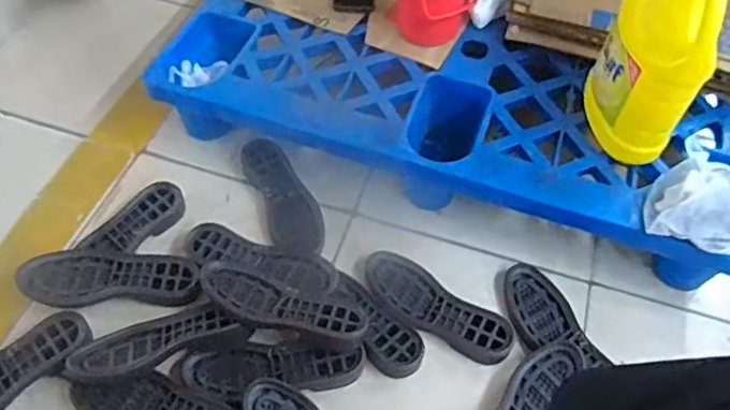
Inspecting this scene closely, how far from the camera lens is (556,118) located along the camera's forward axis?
1043 millimetres

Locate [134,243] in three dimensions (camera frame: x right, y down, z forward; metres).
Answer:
(-0.361, 0.060, 0.995)

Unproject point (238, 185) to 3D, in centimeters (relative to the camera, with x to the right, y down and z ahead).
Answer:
(-21.9, -3.4, 110.0)

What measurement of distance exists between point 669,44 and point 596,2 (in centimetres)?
34.2

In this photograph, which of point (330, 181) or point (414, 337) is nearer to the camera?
point (414, 337)

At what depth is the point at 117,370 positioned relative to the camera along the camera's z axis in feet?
2.86

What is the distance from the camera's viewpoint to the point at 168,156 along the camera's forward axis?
111.6 cm

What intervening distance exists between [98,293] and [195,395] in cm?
21.7

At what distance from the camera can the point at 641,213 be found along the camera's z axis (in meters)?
0.93

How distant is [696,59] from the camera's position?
2.649ft

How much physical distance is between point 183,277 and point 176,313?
2.21 inches

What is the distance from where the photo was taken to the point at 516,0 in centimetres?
110.6

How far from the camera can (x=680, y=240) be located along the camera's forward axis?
2.932 ft

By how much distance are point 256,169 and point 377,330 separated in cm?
37.5

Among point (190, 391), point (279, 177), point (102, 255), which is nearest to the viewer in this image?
point (190, 391)

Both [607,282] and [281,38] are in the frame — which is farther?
[281,38]

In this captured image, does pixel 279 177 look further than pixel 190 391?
Yes

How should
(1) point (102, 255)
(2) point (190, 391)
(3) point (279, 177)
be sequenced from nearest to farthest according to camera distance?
(2) point (190, 391) < (1) point (102, 255) < (3) point (279, 177)

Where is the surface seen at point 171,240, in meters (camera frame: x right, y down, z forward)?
(-0.304, 0.056, 0.995)

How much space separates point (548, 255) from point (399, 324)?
0.29 metres

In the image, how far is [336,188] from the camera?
44.04 inches

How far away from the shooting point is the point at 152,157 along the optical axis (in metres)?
1.12

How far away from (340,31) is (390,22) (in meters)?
0.10
